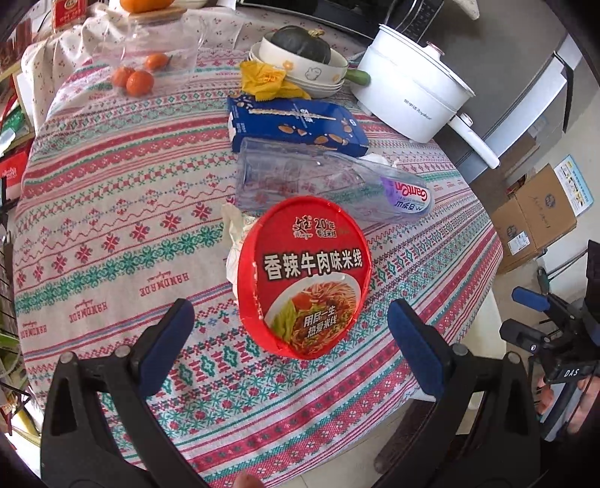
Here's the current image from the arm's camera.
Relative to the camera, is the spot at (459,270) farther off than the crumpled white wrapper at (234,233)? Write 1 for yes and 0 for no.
1
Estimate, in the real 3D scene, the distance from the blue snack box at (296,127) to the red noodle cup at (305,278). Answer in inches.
approx 6.9 inches
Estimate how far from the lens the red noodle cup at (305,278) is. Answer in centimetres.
Estimated at 14.1 centimetres.
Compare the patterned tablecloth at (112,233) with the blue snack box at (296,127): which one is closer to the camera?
I'd say the patterned tablecloth.
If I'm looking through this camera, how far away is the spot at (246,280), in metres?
0.118 metres from the camera.
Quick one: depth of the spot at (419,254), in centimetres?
About 24.5 centimetres.
